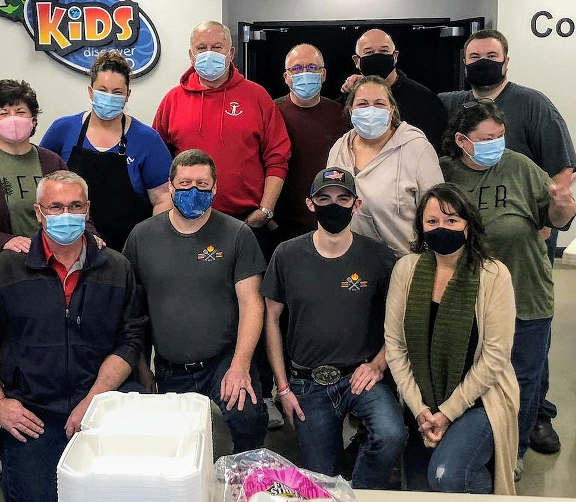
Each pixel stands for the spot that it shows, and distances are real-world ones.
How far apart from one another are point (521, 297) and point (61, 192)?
5.66ft

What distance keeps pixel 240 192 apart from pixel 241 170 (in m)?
0.10

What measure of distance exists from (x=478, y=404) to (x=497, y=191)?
80cm

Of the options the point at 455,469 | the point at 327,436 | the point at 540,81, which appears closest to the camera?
the point at 455,469

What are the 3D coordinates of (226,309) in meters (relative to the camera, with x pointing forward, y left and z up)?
(2.77, 0.24, -0.22)

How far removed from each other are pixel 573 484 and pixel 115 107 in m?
2.45

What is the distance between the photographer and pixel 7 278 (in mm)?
2533

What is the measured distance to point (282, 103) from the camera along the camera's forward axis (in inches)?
139

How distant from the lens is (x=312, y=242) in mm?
2704

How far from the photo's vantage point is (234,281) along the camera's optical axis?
2.78 meters

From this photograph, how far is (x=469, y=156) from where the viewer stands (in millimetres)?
2740

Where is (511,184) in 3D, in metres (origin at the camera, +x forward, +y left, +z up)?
(2.70, -0.83, 0.25)

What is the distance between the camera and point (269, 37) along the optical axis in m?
7.65

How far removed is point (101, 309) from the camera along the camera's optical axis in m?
2.58

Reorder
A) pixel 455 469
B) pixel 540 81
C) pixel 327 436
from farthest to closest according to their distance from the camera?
pixel 540 81 → pixel 327 436 → pixel 455 469

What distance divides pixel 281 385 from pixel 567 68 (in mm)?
5504

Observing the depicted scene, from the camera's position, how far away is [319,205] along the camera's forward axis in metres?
2.57

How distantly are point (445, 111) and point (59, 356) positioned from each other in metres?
1.99

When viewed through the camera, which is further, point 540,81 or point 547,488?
point 540,81

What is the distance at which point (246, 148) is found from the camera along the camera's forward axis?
331 cm

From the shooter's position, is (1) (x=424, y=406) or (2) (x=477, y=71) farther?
(2) (x=477, y=71)

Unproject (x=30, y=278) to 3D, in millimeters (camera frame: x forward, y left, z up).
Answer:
(2532, 897, -97)

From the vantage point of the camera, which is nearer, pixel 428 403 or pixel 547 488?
pixel 428 403
